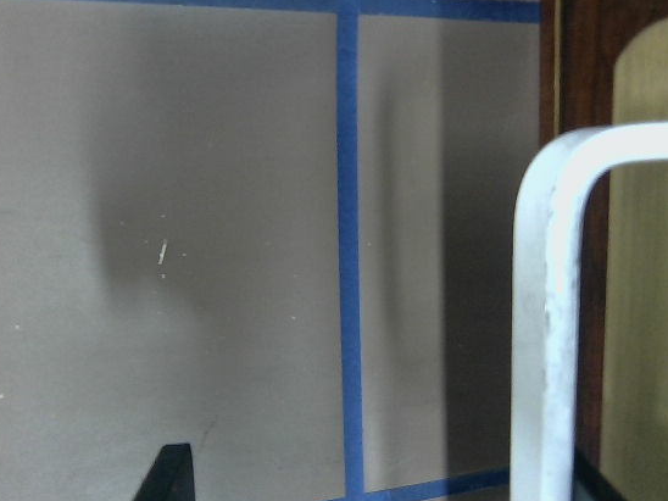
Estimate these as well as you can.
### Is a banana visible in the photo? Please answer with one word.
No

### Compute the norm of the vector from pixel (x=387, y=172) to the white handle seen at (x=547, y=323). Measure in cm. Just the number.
13.9

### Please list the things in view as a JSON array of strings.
["grey surface", "blue lines", "white curved handle", "dark brown wooden edge", "beige panel", "black gripper tips"]

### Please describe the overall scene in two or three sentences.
The photo shows a scuffed grey surface marked with blue lines, with soft shadows falling across it. On the right, a white curved handle stands out in front of a dark brown wooden edge and a beige panel. Black parts, apparently the tips of the gripper, are visible at the bottom.

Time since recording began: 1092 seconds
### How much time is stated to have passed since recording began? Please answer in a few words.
1092 seconds

